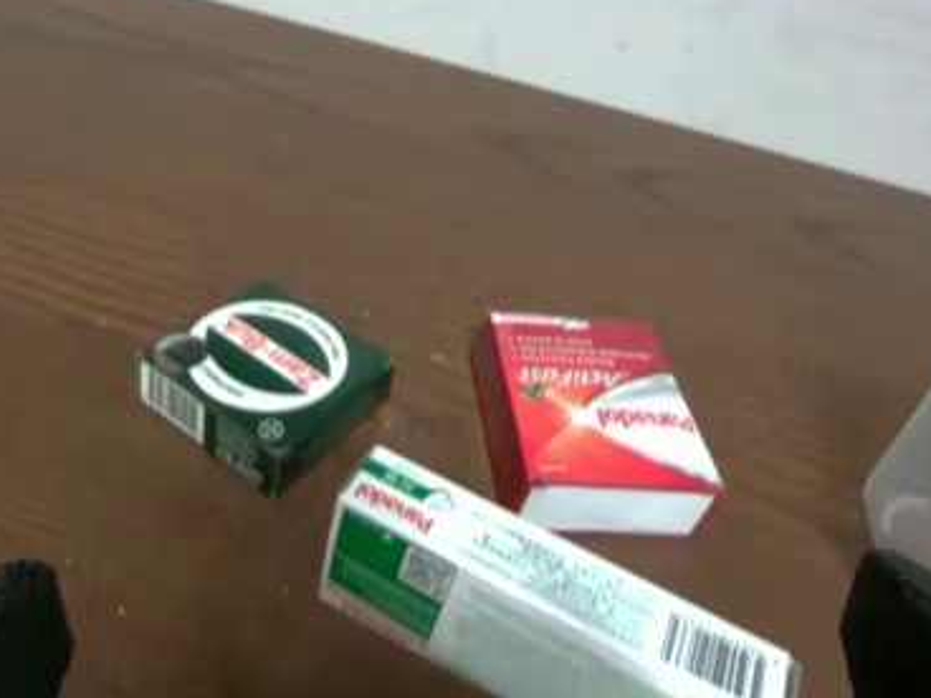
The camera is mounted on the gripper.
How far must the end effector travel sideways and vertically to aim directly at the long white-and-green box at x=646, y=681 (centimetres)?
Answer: Lining the jaws up with the long white-and-green box at x=646, y=681 requires a translation of 5 centimetres to the right and 10 centimetres down.
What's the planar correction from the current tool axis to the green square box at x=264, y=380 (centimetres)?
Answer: To line the gripper up with the green square box at x=264, y=380 in its own frame, it should move 6 centimetres to the left and 7 centimetres down.
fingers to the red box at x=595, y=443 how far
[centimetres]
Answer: The Euclidean distance from the gripper fingertips to the red box at x=595, y=443 is 20 centimetres.
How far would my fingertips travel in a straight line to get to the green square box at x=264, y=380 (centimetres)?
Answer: The gap between the jaw tips and the green square box at x=264, y=380 is about 19 centimetres.
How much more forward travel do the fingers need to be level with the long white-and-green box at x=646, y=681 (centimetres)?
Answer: Projected onto the approach axis, the distance from the fingertips to the long white-and-green box at x=646, y=681 comes to 7 centimetres.
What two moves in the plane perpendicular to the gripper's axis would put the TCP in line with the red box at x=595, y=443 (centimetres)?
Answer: The sideways and vertical offset from the gripper's axis to the red box at x=595, y=443 is 5 centimetres to the right and 9 centimetres down.
